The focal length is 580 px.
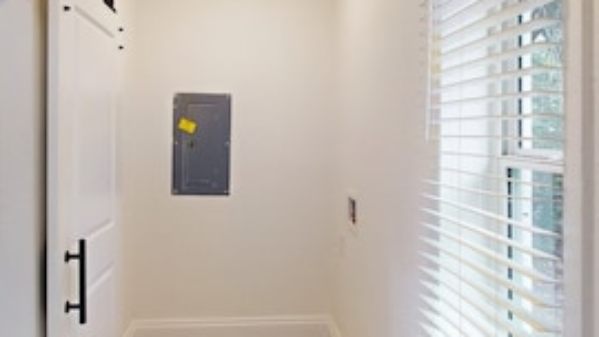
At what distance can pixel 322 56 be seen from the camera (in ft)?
12.2

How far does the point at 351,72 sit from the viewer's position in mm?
3103

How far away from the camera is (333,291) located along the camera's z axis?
3.71 m

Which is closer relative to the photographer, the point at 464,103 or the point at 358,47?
the point at 464,103

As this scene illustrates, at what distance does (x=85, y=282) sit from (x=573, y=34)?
177 centimetres

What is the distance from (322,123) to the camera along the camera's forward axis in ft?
12.4

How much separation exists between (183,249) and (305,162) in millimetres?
972

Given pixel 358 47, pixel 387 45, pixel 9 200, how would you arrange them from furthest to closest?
pixel 358 47
pixel 387 45
pixel 9 200

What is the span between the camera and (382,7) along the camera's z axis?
2427mm

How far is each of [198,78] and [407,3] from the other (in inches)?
75.0

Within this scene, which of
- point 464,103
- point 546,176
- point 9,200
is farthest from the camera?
point 9,200

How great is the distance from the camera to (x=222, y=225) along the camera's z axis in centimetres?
377

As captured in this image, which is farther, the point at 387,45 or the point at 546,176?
the point at 387,45

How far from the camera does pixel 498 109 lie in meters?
1.39

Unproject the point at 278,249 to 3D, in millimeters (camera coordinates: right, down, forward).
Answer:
(-148, 521, 3819)

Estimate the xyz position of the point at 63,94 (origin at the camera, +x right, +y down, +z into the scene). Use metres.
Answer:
(-0.81, -0.26, 1.92)

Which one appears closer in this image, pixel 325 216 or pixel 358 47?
pixel 358 47

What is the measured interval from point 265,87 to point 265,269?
3.90 feet

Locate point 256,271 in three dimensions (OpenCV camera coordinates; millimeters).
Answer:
(-293, 666, 3813)

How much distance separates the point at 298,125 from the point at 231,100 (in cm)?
46

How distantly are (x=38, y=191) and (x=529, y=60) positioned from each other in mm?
1559

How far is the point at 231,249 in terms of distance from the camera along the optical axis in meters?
3.79

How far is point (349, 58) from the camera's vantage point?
3174mm
